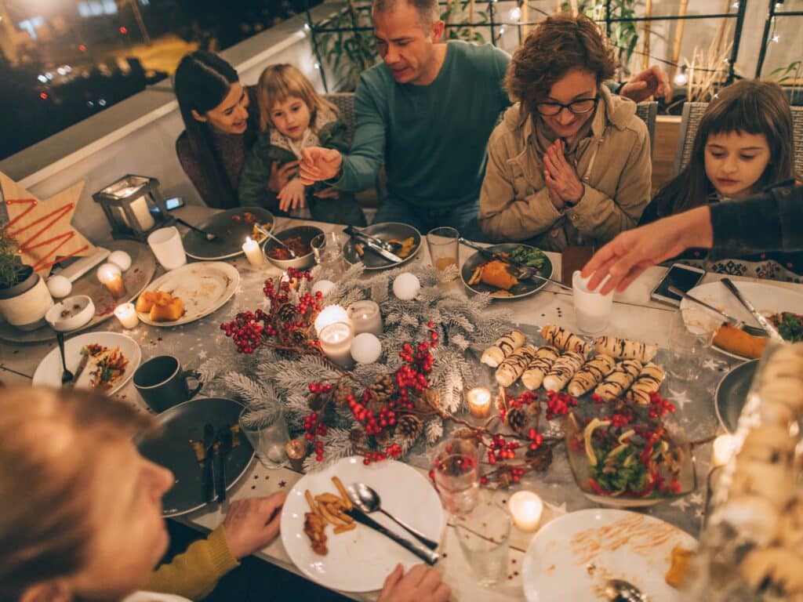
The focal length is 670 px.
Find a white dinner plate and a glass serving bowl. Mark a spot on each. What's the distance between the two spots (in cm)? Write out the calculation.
White dinner plate: at (363, 542), depth: about 107.3 cm
Glass serving bowl: at (628, 457), depth: about 102.9 cm
Gap in the image plane: about 43.5 cm
Depth gap = 107.3 - 102.9 = 4.4 cm
Distance = sqrt(gap in the image plane^2 + depth gap^2) = sqrt(43.5^2 + 4.4^2) = 43.7 cm
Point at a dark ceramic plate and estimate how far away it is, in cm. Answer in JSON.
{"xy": [183, 454], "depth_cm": 126.6}
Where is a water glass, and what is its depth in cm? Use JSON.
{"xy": [485, 541], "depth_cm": 98.5}
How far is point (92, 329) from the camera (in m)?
1.651
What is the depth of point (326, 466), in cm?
116.3
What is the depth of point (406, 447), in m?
1.180
